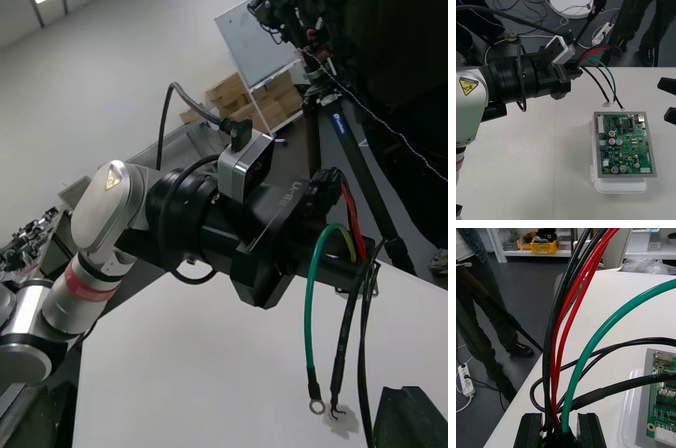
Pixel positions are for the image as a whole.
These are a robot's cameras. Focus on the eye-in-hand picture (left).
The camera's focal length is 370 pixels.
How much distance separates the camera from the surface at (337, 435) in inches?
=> 19.0
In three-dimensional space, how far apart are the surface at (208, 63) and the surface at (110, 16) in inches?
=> 53.8
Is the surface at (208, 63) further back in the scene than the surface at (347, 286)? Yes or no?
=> yes
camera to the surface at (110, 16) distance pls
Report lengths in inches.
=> 180.7
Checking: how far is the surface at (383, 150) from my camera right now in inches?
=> 38.7
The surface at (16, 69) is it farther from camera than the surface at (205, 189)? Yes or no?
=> yes
